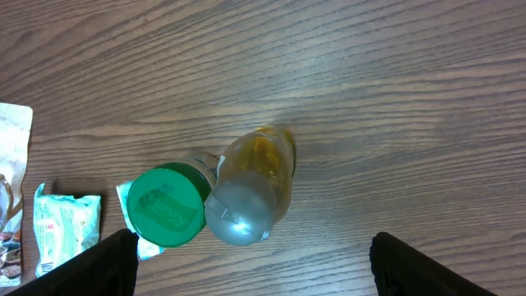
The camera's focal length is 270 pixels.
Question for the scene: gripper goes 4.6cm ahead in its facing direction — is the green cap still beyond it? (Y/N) Y
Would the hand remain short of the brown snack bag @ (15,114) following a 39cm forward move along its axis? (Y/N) N
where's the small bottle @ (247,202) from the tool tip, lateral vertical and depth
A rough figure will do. left by 1cm, up by 0cm and forward by 2cm
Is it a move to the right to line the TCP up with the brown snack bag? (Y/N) N
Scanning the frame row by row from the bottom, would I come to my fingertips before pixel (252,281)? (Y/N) N
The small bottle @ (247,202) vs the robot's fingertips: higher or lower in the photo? higher
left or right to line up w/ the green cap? left
